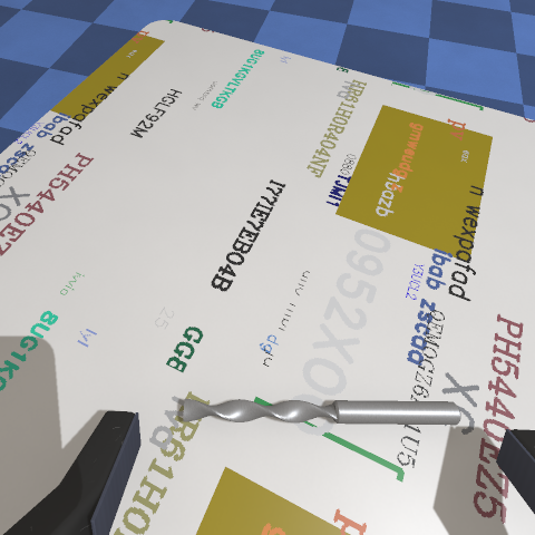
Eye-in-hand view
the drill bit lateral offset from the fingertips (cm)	right: 0.5
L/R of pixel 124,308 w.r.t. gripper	left
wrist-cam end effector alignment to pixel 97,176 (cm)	left: 8.2, then up: 5.8
